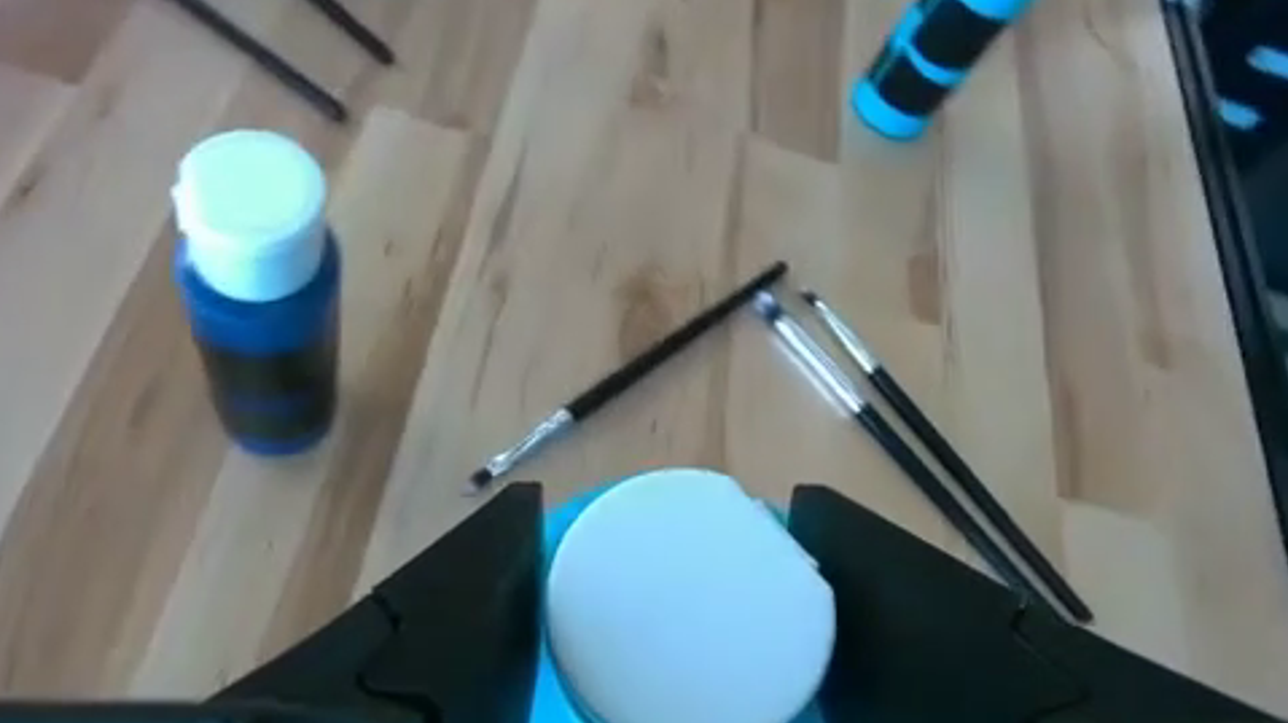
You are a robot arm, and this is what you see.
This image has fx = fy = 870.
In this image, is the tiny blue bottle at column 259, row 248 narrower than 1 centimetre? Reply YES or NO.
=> NO
